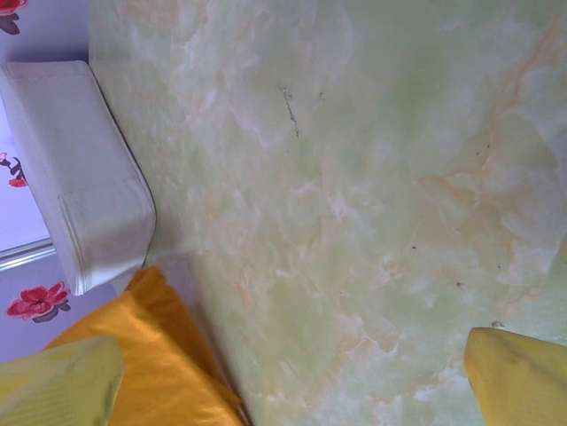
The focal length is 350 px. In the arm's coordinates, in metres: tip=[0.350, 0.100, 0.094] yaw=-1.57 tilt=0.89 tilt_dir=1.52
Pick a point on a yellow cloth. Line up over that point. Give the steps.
Yellow cloth: at (172, 386)
Going straight down, the gripper lands at: (443, 252)
Gap right in the picture ≈ -0.220 m
Gap up in the picture ≈ -0.225 m
Picture right, in the arm's axes = (cos(yaw), sin(yaw)) = (cos(-1.57), sin(-1.57)) = (0.001, -1.000)
Picture up, in the arm's axes = (-sin(yaw), cos(yaw)) = (1.000, 0.001)
Move = gap right × picture right + gap up × picture up = -0.220 × (0.001, -1.000) + (-0.225) × (1.000, 0.001) = (-0.225, 0.220) m
Target = tip + move = (0.350, 0.100) + (-0.225, 0.220) = (0.125, 0.320) m
Distance to move = √((-0.225)² + 0.220²) = 0.315 m
Lined up to begin with (within 0.02 m)? 0.315 ≥ 0.02, so no
